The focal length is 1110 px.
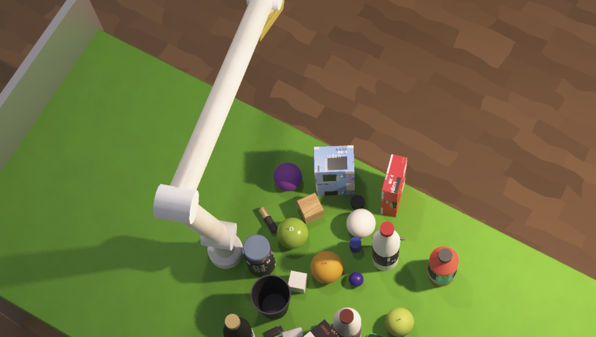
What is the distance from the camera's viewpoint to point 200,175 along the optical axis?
200.9 cm

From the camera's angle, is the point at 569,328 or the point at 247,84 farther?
the point at 247,84

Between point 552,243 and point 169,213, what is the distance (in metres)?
1.603

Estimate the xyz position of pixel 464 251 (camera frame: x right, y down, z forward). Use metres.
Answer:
(0.380, 0.190, 2.536)

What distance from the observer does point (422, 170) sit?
3325mm

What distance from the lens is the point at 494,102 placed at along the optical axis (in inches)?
133.44

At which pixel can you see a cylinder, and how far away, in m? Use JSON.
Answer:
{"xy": [355, 245], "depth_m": 2.515}

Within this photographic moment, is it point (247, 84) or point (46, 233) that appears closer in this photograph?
point (46, 233)

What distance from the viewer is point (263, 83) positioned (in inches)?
136.03

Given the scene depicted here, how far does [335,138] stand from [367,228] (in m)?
0.898

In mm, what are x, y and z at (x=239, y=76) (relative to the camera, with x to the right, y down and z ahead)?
(-113, -177, 2144)

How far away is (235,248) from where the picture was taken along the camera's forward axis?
8.311 feet

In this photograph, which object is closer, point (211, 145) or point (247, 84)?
point (211, 145)

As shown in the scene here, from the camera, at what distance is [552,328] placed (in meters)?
2.463

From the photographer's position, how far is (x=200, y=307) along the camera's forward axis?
252.5 cm

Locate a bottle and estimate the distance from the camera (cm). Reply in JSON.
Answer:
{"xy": [443, 266], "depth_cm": 240.4}

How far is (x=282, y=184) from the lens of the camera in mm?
2563

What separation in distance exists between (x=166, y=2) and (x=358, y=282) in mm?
1451

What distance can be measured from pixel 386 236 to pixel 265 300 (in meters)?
0.357
